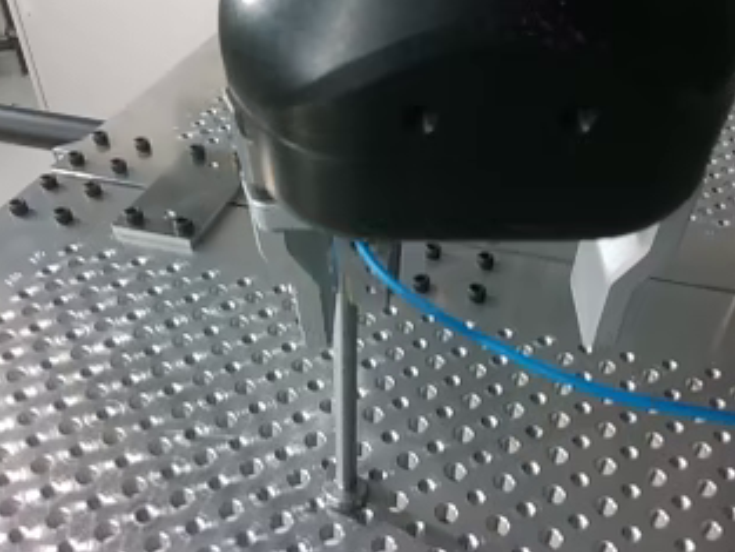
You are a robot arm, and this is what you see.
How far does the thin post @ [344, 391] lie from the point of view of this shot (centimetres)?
24 cm.
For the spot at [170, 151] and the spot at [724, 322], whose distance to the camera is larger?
The spot at [170, 151].
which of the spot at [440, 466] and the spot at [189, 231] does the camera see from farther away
The spot at [189, 231].
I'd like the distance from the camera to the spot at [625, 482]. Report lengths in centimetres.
28 cm.
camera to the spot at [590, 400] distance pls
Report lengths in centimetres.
32 cm.
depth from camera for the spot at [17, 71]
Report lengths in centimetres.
223 cm.
